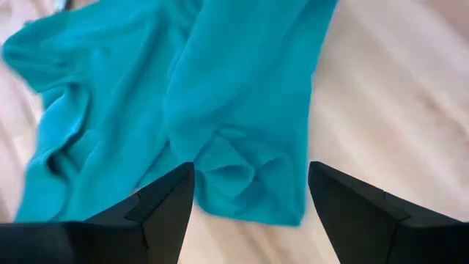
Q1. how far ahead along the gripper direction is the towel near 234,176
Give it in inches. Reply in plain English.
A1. 4.9 inches.

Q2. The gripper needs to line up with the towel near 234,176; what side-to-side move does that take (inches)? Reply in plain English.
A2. Maybe 0.4 inches left.

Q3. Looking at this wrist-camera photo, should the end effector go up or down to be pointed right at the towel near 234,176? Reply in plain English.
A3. It has to go down to point at the towel near 234,176.

